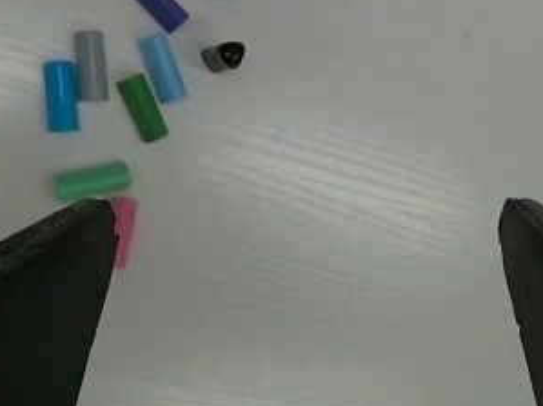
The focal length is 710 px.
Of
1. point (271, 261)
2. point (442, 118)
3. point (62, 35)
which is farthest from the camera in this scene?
point (442, 118)

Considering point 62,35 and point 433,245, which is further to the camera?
point 433,245

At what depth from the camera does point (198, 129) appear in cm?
33.3

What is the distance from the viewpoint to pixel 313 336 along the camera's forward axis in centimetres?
36.2

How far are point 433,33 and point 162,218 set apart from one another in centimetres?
17.0

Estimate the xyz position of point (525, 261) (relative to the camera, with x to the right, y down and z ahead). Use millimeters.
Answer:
(48, 11, 132)

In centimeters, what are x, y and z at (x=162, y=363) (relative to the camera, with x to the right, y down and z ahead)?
(-4.9, 7.3, 33.9)

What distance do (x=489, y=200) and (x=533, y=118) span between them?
0.179 ft

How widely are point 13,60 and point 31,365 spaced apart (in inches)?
8.52

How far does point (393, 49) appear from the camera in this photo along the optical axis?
36.0cm

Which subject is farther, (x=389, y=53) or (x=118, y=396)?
(x=389, y=53)

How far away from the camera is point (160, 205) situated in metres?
0.331

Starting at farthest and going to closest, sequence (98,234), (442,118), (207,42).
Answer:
1. (442,118)
2. (207,42)
3. (98,234)

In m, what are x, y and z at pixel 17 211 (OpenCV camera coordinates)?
(-0.107, 0.003, 0.311)

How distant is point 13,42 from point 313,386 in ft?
0.705

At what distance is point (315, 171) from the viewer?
0.353 meters

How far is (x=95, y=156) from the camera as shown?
0.319m

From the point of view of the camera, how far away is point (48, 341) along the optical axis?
0.123 metres

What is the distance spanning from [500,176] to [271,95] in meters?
0.142

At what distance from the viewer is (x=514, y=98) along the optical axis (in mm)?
388

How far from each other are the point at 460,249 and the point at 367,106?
3.79 inches

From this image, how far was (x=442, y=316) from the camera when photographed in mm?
386

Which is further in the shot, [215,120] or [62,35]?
[215,120]
